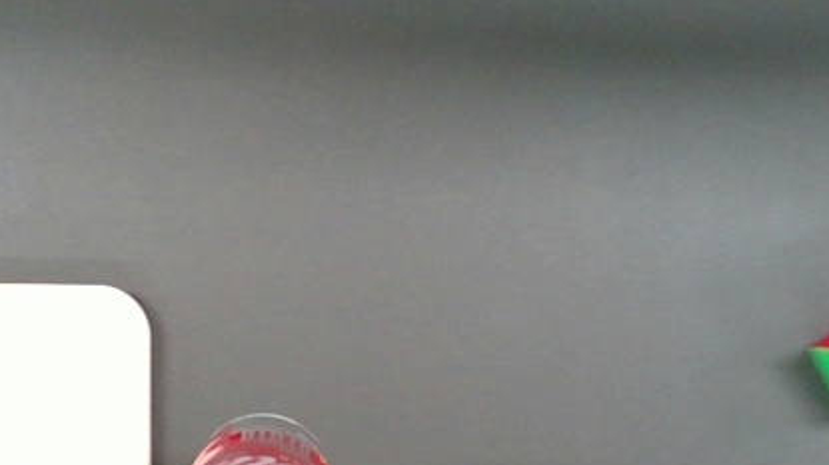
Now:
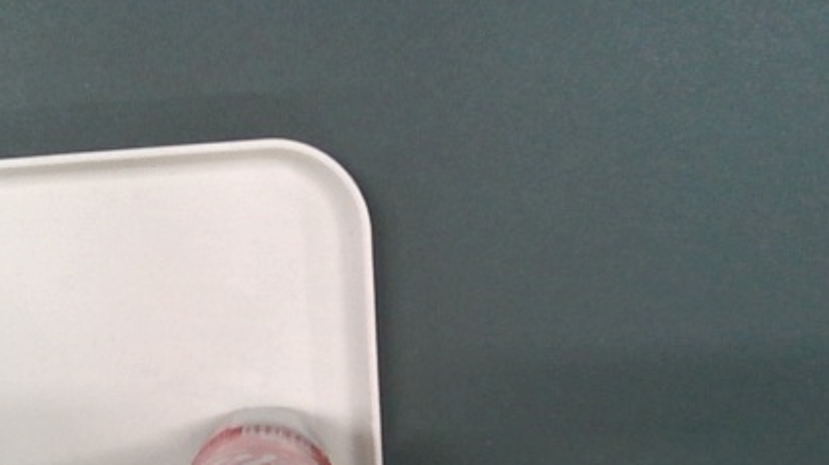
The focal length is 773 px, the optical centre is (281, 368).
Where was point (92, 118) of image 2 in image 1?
[9, 267]
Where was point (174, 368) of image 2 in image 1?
[40, 403]
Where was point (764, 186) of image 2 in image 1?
[363, 332]
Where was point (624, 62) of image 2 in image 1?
[288, 261]
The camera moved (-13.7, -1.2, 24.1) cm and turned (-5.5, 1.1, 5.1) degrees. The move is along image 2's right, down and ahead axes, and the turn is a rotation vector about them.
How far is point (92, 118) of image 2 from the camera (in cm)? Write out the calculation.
Match in image 1: (9, 267)
Lens distortion: small
Without the rotation = (9, 267) rotated by (5.5, -1.1, -5.1) degrees = (-24, 215)
Shift in x = -24 − 92 = -116 px
Pixels from centre = -24 − 281 = -305 px
Depth = (focal length × move right − pixels from centre × move ahead) ÷ shift = (773 × (-13.7) − (-305) × 24.1) ÷ (-116) = (-10590.1 − (-7350.5)) ÷ (-116) = -3239.6 ÷ (-116) = 27.9 cm
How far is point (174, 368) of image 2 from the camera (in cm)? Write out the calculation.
Match in image 1: (40, 403)
Lens distortion: small
Without the rotation = (40, 403) rotated by (5.5, -1.1, -5.1) degrees = (25, 351)
Shift in x = 25 − 174 = -149 px
Pixels from centre = 25 − 281 = -256 px
Depth = (focal length × move right − pixels from centre × move ahead) ÷ shift = (773 × (-13.7) − (-256) × 24.1) ÷ (-149) = (-10590.1 − (-6169.6)) ÷ (-149) = -4420.5 ÷ (-149) = 29.7 cm
